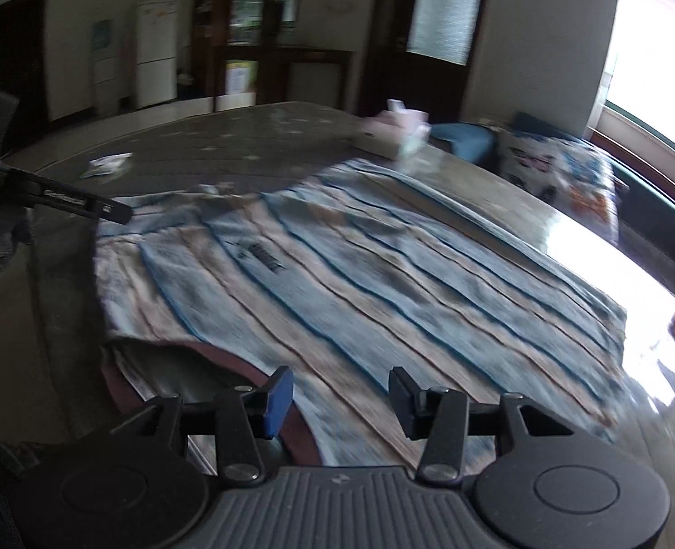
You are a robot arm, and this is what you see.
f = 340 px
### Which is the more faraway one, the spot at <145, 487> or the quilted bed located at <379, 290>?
Not in view

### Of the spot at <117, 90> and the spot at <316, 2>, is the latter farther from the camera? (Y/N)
N

